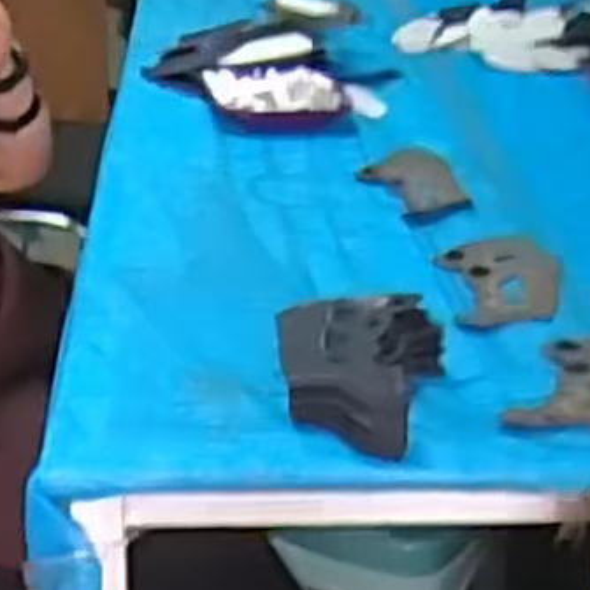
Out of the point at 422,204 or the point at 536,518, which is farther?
the point at 422,204

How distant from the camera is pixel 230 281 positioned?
4.036 ft

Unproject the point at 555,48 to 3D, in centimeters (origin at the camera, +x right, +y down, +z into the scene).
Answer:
(37.7, -35.7, 182.0)

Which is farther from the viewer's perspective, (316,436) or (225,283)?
(225,283)

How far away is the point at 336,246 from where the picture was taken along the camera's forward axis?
1.300m

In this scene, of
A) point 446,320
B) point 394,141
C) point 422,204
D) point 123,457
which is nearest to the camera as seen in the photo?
point 123,457

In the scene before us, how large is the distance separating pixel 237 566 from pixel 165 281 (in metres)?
0.290

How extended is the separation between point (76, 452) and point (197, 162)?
634 millimetres

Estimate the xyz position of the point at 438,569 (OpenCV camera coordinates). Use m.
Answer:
(0.153, 0.293, 1.351)

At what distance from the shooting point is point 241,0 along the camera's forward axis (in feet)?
7.495

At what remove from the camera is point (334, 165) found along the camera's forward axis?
1502mm

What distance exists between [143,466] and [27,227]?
1368 mm

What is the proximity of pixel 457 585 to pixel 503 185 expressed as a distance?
43.9 centimetres

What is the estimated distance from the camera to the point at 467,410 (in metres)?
0.988

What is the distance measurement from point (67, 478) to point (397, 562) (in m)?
0.530

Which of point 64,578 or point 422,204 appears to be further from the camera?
point 422,204

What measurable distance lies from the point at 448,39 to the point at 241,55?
0.363 meters

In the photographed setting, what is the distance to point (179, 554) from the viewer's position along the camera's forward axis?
127.5 centimetres

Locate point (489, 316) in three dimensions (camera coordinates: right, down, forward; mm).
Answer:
(175, 20, 1142)

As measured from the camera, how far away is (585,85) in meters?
1.735

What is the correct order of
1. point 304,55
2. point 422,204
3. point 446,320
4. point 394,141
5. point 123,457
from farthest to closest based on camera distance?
point 304,55, point 394,141, point 422,204, point 446,320, point 123,457

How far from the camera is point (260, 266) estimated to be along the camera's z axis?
1260mm

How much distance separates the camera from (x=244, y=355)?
3.570 ft
